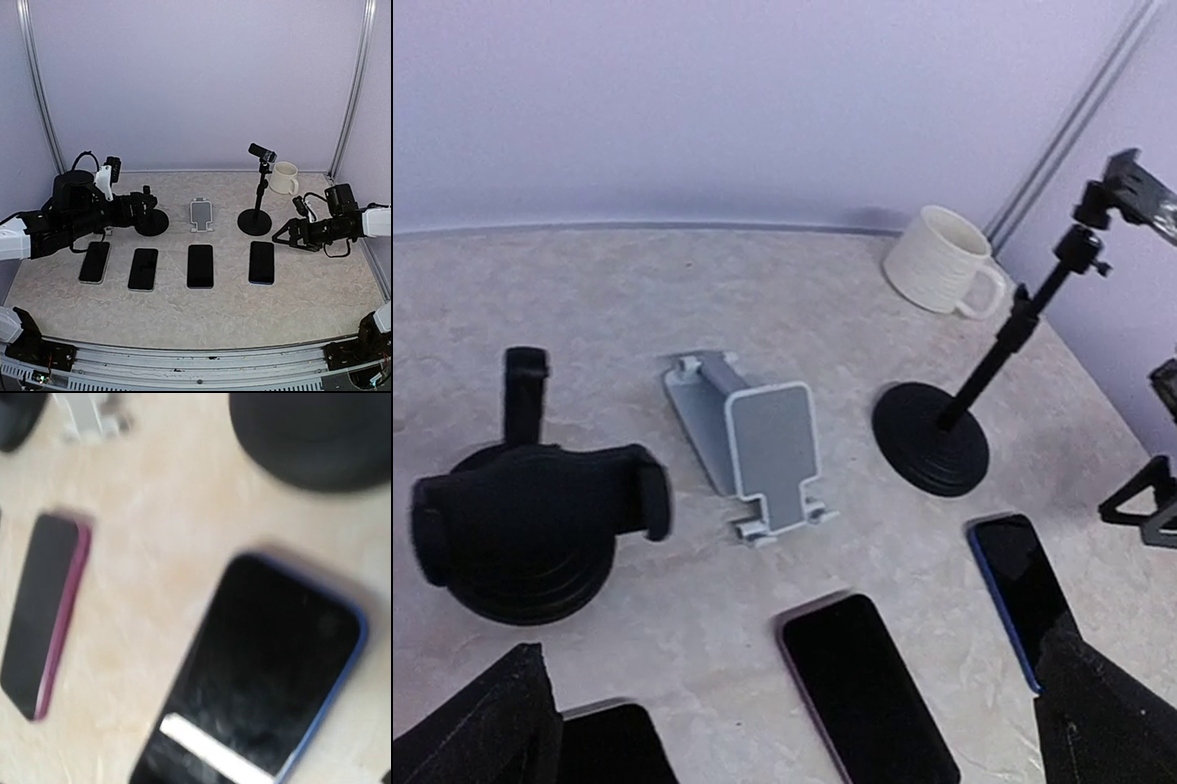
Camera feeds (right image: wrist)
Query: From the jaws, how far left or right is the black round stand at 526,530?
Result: 7.6 centimetres to the left.
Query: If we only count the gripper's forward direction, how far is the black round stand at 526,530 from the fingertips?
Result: 5.6 centimetres.
